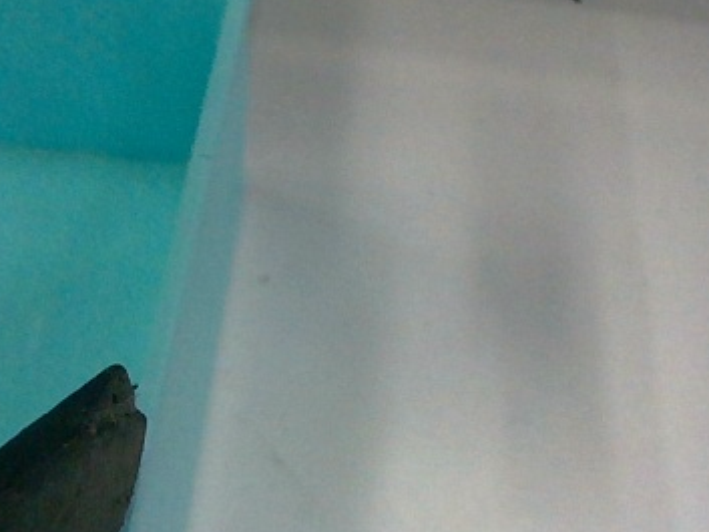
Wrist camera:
3D distance between the point at (270, 478) and the point at (559, 63) (inches) = 7.5
range to the point at (589, 316) (inches) = 9.9
depth of the point at (643, 314) (inches) = 10.0
nearer of the point at (523, 225) and the point at (270, 478) = point at (270, 478)
lens-to-point at (559, 63) distance (inches) = 12.0
dist the point at (523, 225) to the point at (296, 177) (inches) = 3.0
range to the point at (296, 177) (inches) = 10.5
camera depth of the point at (326, 27) (inches) = 11.9
